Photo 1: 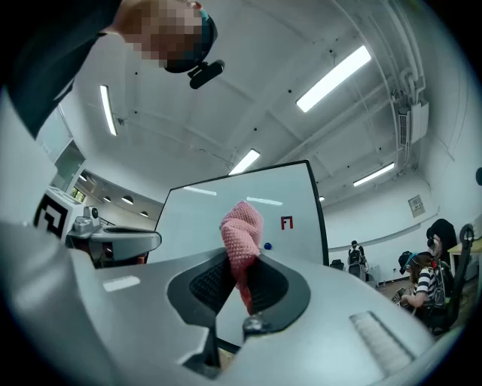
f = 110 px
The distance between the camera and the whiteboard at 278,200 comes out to 0.51 m.
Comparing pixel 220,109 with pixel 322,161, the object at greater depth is pixel 322,161.
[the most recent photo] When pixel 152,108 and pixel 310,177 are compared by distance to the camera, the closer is pixel 310,177.
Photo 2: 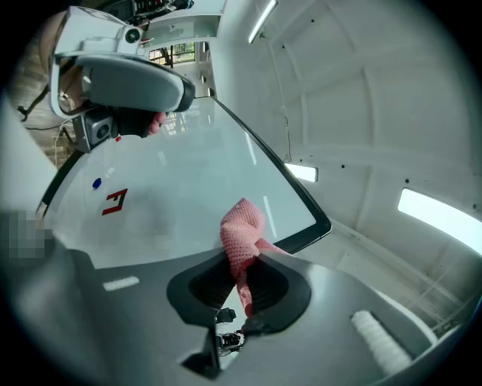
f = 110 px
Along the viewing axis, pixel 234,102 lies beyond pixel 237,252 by 2.95 m.
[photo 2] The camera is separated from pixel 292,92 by 2.13 m.
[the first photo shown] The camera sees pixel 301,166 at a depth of 0.55 m.
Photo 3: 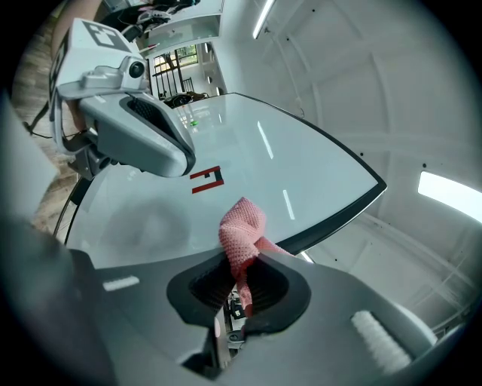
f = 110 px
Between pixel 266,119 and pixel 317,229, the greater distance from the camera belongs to pixel 266,119.
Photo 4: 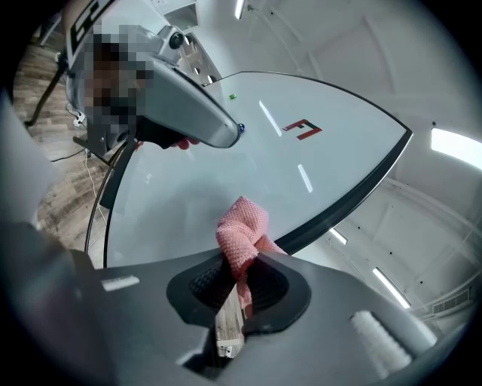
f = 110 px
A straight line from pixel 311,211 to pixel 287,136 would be 0.13 m long.
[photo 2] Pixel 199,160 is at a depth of 0.21 m.
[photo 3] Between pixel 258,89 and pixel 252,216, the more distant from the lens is pixel 258,89.
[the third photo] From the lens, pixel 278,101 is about 2.83 m away.
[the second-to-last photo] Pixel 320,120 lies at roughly 2.00 m from the camera.
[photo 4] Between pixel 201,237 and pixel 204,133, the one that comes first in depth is pixel 204,133.
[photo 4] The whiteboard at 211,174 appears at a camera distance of 0.18 m.
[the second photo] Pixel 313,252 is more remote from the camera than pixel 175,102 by 2.22 m.
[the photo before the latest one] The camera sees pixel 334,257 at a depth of 2.24 m.
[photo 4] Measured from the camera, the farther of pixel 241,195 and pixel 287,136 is pixel 287,136.
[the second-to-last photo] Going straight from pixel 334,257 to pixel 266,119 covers 3.59 m.
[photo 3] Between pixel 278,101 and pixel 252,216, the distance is 4.00 m.
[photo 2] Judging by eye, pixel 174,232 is 0.12 m from the camera.
